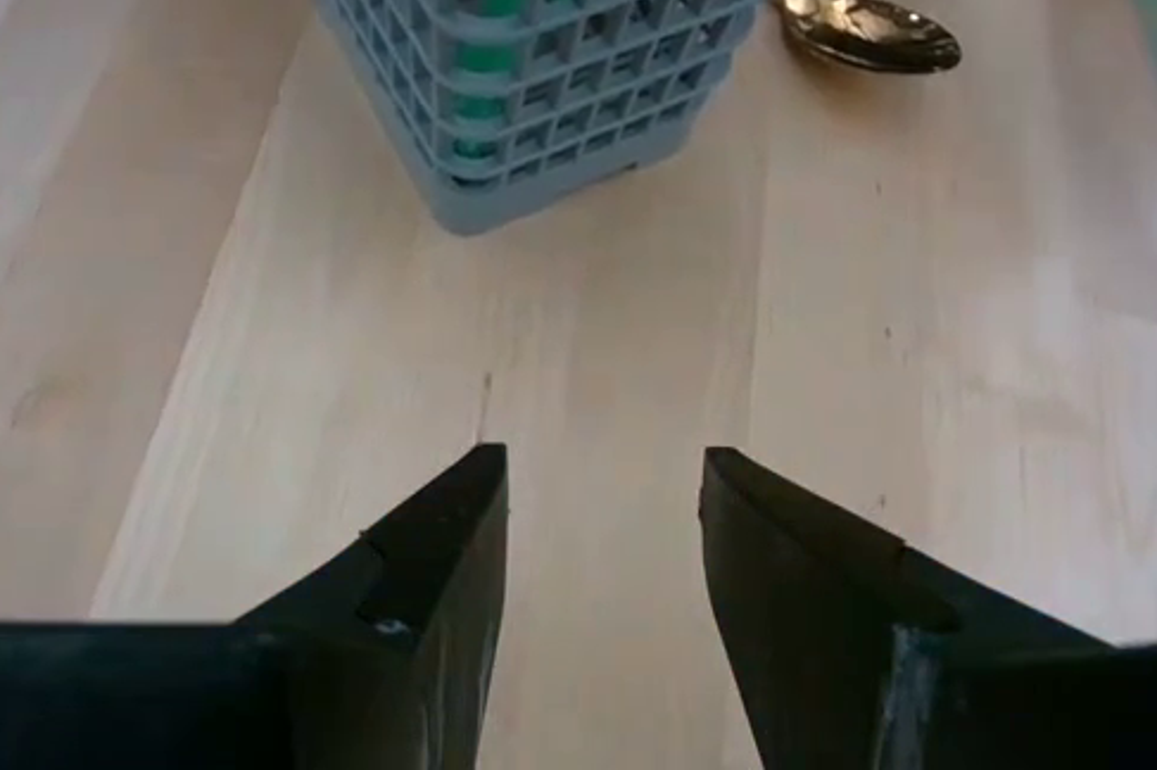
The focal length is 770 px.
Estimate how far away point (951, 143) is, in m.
0.234
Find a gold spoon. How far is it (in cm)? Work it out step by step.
Position in the image: (863, 32)
Edge pixels: (779, 8), (957, 59)
Span in the image = sqrt((957 - 779)^2 + (59 - 8)^2) = 185 px
Physical span ≈ 5.4 cm
Depth = focal length * physical span / span in the image = 770 * 5.4 / 185 = 22.5 cm
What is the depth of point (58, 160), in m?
0.199
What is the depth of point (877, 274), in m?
0.214
